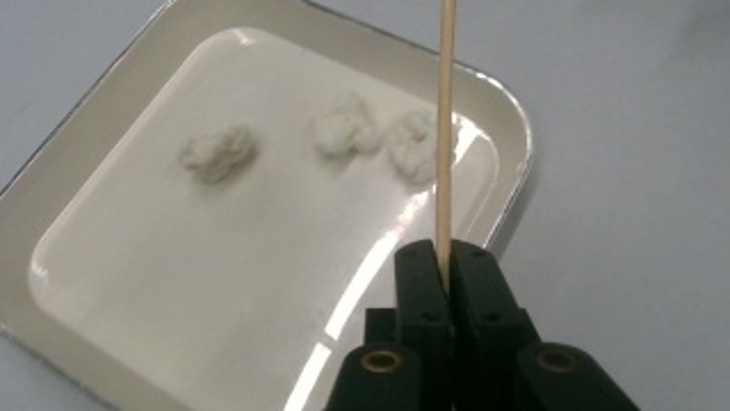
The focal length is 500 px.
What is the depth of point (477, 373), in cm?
7.5
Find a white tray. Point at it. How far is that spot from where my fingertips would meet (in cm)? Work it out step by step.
Where the fingertips would meet: pixel (433, 282), depth ≈ 11.2 cm
White tray: pixel (183, 288), depth ≈ 16.7 cm
Ahead = object depth - fingertip depth = 16.7 - 11.2 = 5.5 cm
Right of the fingertips ≈ -7.9 cm
Down from the fingertips ≈ 0.6 cm
Straight-line distance = √(ahead² + right² + down²) = √(5.5² + (-7.9)² + 0.6²) = 9.6 cm
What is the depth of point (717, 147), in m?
0.17
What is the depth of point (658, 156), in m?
0.17
